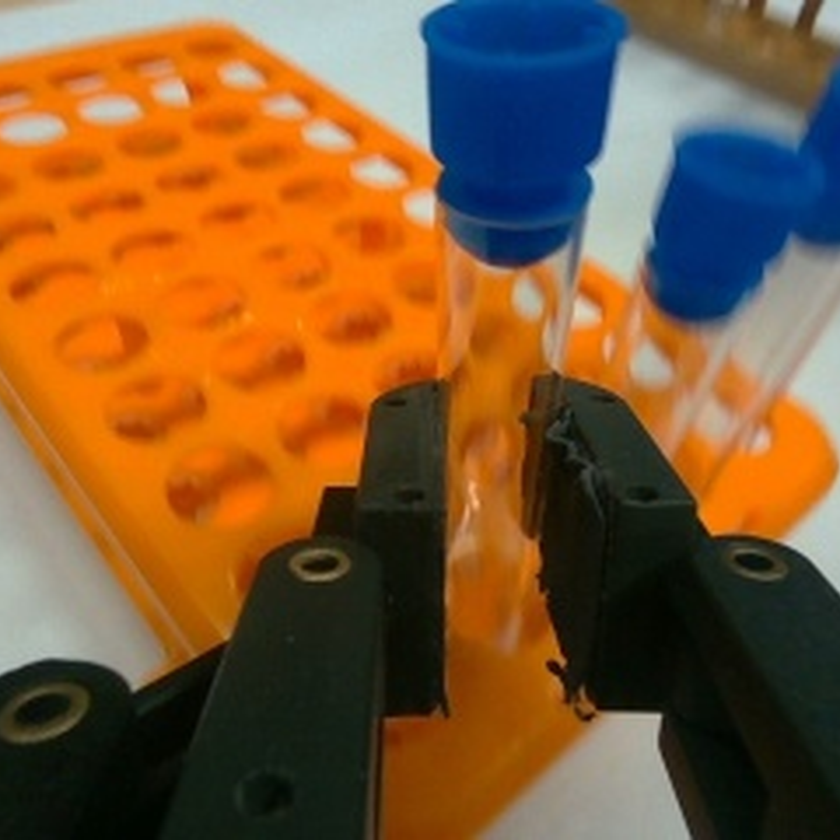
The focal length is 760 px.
The blue screw cap @ (743, 190) is roughly 0.5 inches across.
The span of the blue screw cap @ (743, 190) along its longest direction is 0.8 inches.
